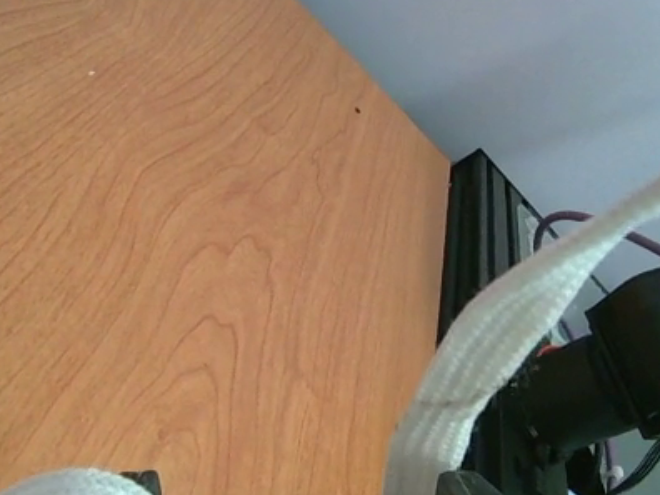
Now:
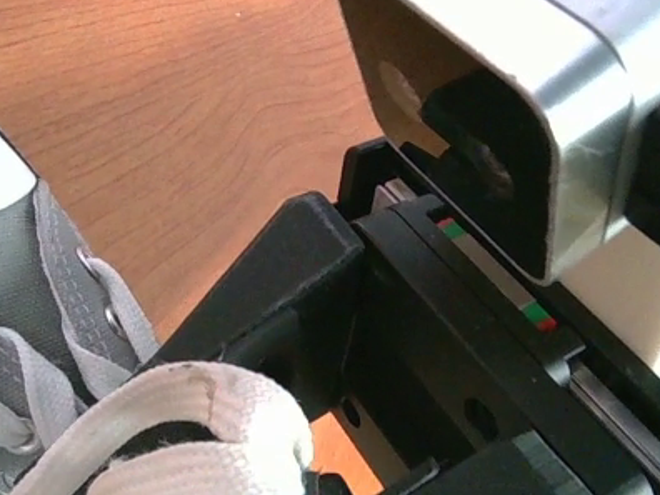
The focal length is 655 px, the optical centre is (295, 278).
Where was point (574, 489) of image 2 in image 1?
out of view
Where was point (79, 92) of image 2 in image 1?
out of view
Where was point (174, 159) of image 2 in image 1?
[48, 271]
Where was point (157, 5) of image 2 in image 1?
out of view
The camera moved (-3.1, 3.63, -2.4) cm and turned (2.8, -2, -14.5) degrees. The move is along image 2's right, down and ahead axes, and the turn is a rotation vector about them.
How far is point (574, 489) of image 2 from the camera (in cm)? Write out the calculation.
Same point in image 1: out of view, so can't triangulate
Estimated depth ~ 9.4 cm
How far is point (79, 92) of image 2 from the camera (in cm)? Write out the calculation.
Same point in image 1: out of view, so can't triangulate
Estimated depth ~ 24.0 cm
